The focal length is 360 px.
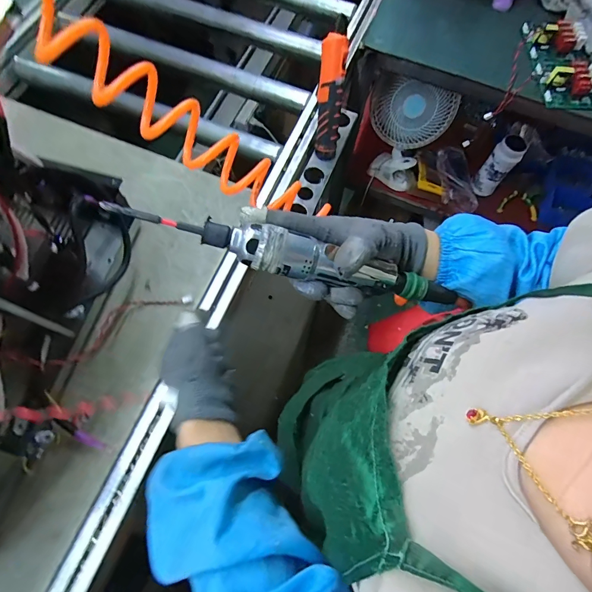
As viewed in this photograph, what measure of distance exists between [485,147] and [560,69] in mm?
459

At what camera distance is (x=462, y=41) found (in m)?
0.737

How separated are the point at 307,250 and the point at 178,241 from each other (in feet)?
1.101

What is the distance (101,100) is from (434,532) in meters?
0.409

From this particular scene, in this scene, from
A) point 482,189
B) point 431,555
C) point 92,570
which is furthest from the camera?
point 482,189

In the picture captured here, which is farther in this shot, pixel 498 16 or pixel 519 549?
pixel 498 16

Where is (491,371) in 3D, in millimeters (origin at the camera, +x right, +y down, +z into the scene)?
(119, 46, 218)

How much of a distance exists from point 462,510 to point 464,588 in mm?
32

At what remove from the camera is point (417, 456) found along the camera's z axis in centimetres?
21.3

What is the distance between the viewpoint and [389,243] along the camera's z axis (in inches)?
12.54

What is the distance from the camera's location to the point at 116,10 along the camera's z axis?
824mm

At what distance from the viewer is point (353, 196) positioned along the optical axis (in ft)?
3.827

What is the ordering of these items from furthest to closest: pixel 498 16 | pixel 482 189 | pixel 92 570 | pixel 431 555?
pixel 482 189 > pixel 498 16 > pixel 92 570 > pixel 431 555

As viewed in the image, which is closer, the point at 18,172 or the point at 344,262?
the point at 344,262

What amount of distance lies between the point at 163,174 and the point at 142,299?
0.784 ft

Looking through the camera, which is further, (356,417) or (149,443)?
(149,443)

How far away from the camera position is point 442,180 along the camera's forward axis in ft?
3.384

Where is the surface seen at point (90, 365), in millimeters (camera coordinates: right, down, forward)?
(-293, 100, 513)

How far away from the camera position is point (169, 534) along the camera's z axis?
0.290 m

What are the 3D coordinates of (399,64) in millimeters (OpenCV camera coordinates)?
(210, -472, 732)

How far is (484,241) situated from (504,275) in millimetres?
38

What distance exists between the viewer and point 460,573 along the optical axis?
0.522ft

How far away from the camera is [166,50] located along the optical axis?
28.63 inches
